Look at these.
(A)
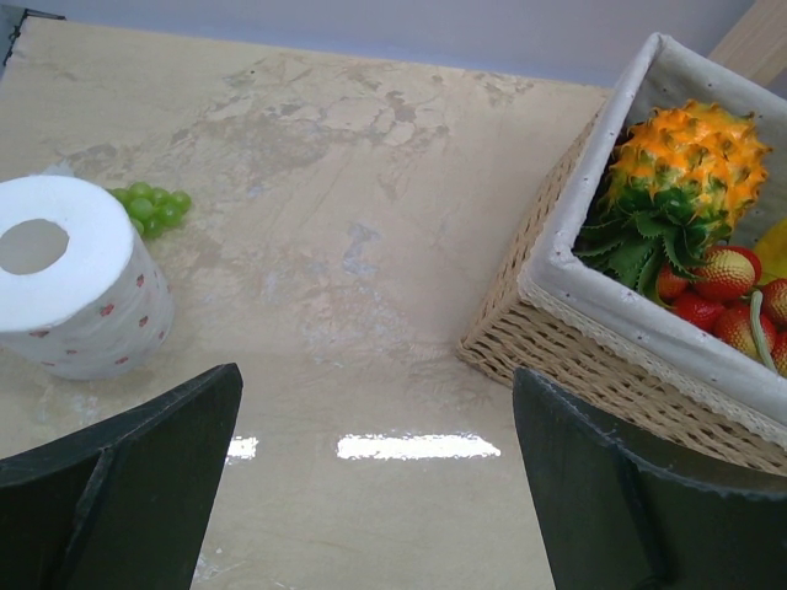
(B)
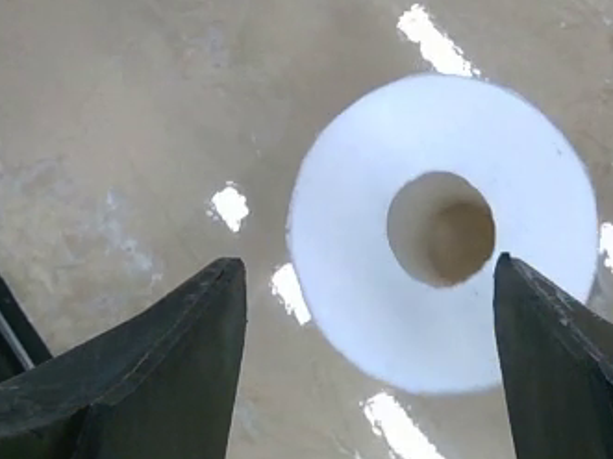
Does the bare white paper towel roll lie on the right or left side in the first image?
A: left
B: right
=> A: left
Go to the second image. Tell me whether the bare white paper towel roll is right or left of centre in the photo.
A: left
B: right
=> B: right
